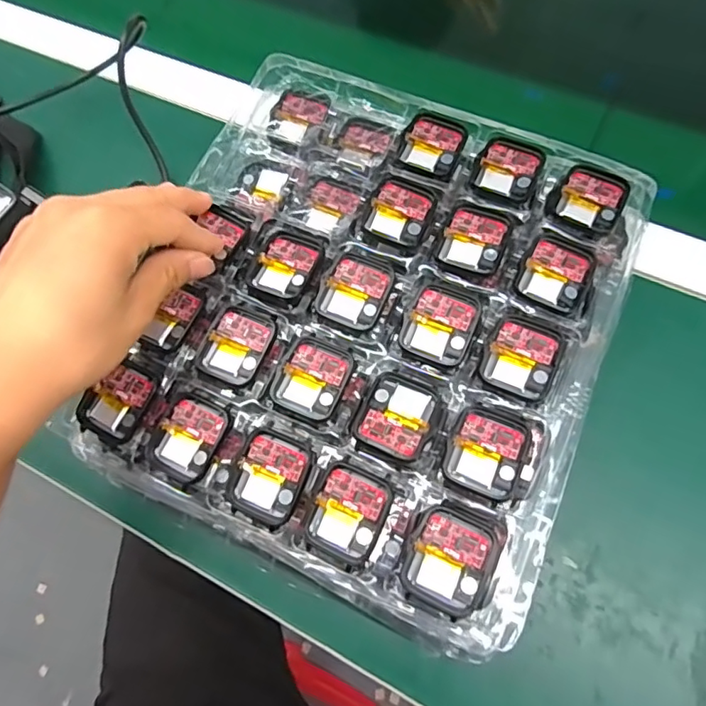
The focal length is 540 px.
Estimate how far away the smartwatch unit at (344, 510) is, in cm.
26.6
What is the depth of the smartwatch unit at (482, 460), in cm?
27.2
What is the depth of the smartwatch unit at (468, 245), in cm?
30.9
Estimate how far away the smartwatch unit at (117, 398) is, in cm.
30.7
